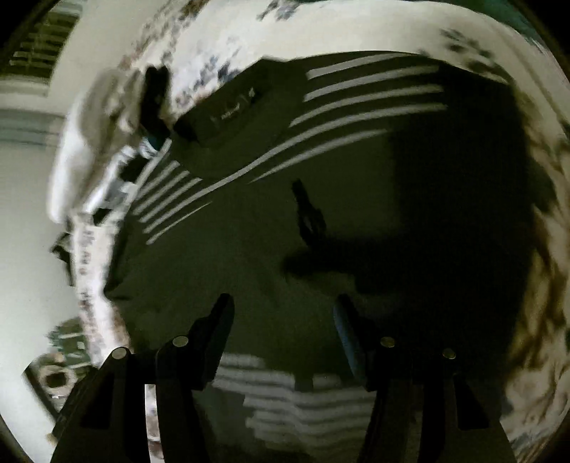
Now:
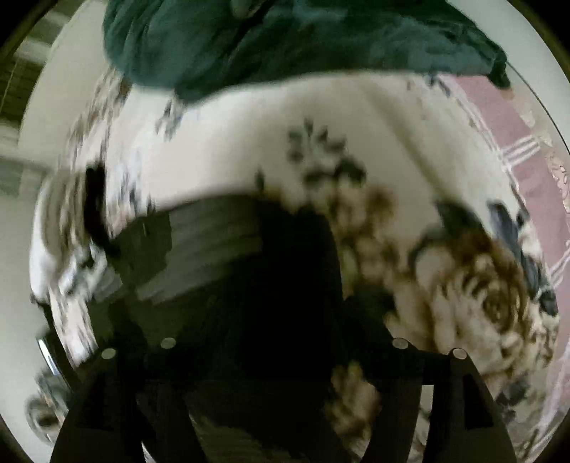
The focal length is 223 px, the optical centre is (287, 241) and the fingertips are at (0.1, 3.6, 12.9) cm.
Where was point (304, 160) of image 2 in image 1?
[466, 52]
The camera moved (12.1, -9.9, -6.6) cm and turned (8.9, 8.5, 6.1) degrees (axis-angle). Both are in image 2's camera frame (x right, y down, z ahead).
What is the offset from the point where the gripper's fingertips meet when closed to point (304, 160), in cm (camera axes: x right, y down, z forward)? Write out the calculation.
In image 1: (466, 52)
Lens distortion: too large to triangulate
Depth by eye ≈ 21.7 cm
Right of the camera ≈ 1.8 cm
Down from the camera ≈ -8.3 cm
From the fingertips = (right, down, depth) − fingertips = (1.8, -8.3, 21.7) − (0.1, 3.6, 12.9) = (1.7, -11.9, 8.8) cm
Between the fingers? no
